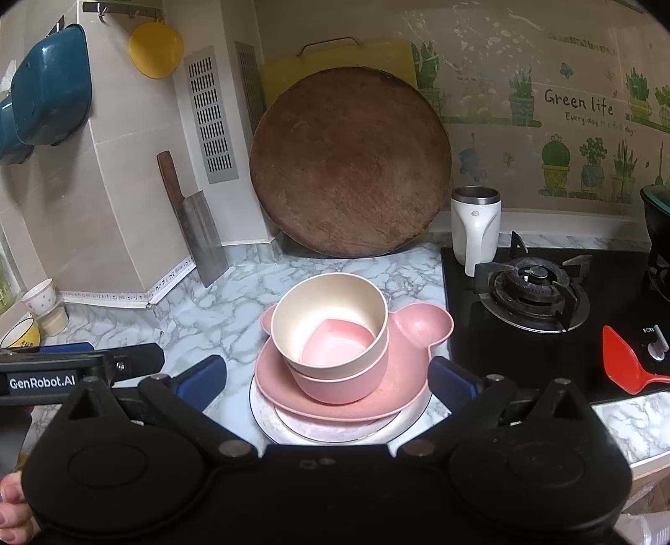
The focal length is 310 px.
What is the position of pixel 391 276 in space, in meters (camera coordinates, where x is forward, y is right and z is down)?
(0.572, 0.120, -0.017)

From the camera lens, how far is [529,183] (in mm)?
583

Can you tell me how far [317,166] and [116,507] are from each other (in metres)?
0.58

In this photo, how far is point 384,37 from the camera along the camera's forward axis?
50.2 cm

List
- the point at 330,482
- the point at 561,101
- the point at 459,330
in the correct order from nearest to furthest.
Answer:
the point at 330,482
the point at 459,330
the point at 561,101

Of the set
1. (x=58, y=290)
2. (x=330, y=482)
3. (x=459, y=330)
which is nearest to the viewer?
(x=330, y=482)

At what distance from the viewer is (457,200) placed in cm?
48.8

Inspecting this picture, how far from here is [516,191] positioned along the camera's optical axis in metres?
0.60

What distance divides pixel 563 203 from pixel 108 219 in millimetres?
965

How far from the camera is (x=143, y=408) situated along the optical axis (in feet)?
0.24

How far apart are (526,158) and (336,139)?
1.426ft

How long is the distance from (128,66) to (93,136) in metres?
0.17

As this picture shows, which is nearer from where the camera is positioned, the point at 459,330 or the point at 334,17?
the point at 459,330

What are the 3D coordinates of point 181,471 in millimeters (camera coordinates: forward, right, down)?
(46, -27, 34)

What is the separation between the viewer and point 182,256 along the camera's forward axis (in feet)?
2.00

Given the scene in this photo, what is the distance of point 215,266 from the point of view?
2.221 feet

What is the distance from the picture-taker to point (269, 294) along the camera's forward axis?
0.59 metres

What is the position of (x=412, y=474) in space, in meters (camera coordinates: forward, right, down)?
(0.050, 0.016, 0.036)

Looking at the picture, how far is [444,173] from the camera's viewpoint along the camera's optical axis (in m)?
0.52

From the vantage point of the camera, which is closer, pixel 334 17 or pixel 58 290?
pixel 334 17

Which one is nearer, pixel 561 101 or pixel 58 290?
pixel 561 101

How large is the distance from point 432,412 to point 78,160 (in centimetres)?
66.2

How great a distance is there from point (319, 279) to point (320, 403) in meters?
0.14
